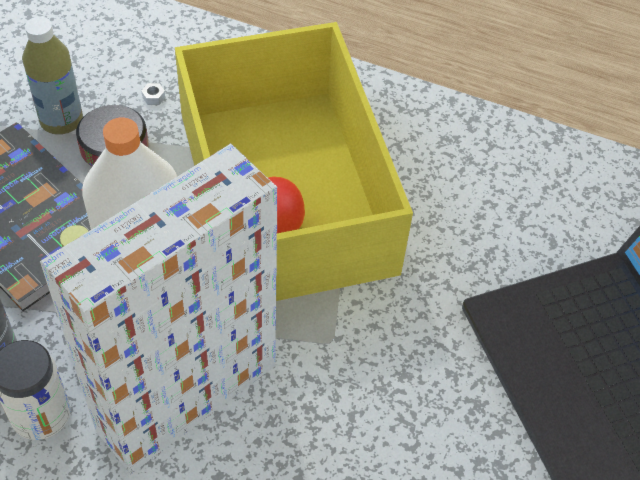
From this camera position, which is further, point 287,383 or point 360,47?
point 360,47

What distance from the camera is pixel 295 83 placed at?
4.242ft

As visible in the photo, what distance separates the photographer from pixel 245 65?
4.080 feet

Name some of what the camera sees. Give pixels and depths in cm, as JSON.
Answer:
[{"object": "book", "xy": [32, 213], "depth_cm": 117.2}, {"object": "bottle", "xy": [51, 78], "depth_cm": 119.1}]

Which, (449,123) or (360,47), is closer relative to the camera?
(449,123)

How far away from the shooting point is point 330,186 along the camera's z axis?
123.6 centimetres

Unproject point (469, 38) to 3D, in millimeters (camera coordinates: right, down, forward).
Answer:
(376, -506, 2541)

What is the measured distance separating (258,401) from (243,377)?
36 mm

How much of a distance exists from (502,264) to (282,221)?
265 millimetres

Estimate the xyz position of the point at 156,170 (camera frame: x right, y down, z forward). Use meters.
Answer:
(-0.146, -0.062, 0.905)

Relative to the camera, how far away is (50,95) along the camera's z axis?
1.21 meters

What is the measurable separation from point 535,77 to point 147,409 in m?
1.76

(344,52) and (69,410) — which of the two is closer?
(69,410)

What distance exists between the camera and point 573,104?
2.42 m

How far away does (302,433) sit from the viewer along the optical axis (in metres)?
1.05

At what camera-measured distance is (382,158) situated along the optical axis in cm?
112.0

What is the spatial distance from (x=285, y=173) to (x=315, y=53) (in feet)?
0.51

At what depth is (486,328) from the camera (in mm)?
1119
